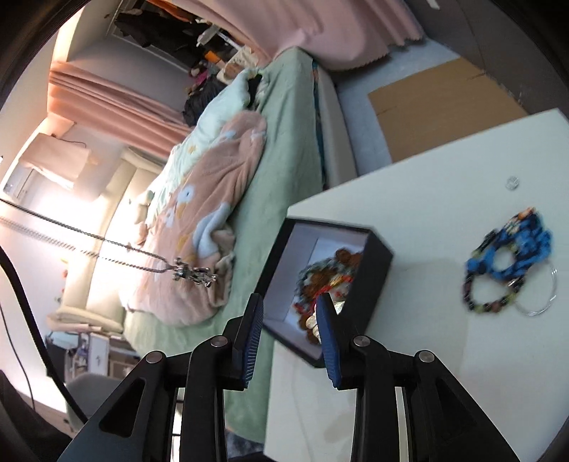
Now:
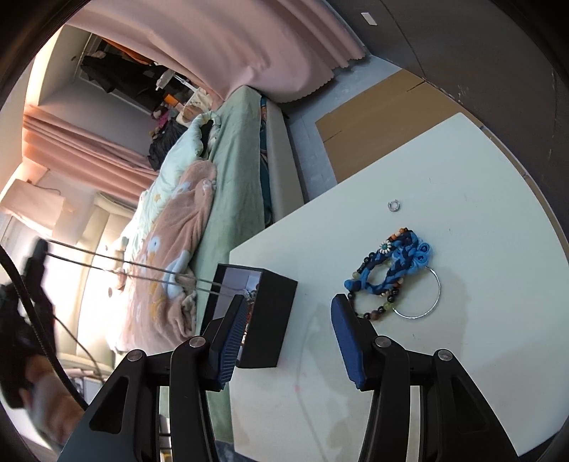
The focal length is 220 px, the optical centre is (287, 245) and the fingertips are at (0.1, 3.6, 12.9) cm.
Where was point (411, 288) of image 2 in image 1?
[531, 279]
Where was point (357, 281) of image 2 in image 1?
[482, 262]
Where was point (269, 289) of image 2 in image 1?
[373, 257]
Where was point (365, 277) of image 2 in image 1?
[491, 258]
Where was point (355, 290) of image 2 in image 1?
[477, 273]
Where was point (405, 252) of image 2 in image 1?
[533, 237]
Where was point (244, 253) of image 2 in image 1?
[314, 209]
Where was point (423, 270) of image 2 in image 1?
[544, 259]
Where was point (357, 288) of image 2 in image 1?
[482, 271]
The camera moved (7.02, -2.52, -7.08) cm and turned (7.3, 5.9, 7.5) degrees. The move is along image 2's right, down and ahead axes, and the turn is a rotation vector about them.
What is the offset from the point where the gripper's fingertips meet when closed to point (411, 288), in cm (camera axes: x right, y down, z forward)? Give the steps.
In image 1: (531, 279)
Lens distortion: too large to triangulate
Estimated depth ≈ 17.1 cm
Right of the camera ≈ 11.1 cm
Down from the camera ≈ 3.9 cm
Offset = (right, down, depth) − fingertips = (11.1, 3.9, 17.1) − (0.1, 3.6, 12.9) = (11.0, 0.3, 4.2) cm
Would closing now pinch that exact spot? no
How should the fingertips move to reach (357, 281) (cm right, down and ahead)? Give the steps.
In image 1: (482, 262)
Lens distortion: too large to triangulate
Estimated depth ≈ 20.1 cm
Right of the camera ≈ 6.7 cm
Down from the camera ≈ 3.5 cm
Offset = (right, down, depth) − fingertips = (6.7, 3.5, 20.1) − (0.1, 3.6, 12.9) = (6.6, -0.1, 7.2) cm
Would closing now pinch that exact spot? no
